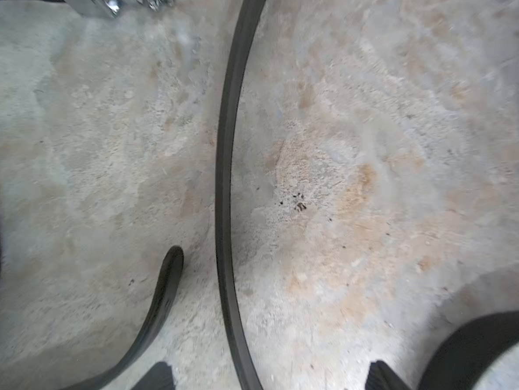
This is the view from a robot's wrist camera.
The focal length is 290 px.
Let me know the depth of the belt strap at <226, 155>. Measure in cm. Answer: 16.9 centimeters.
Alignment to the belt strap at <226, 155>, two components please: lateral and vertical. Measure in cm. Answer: Left 2.8 centimeters, then up 3.3 centimeters.
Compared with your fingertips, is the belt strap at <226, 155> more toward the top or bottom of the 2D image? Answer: Top.
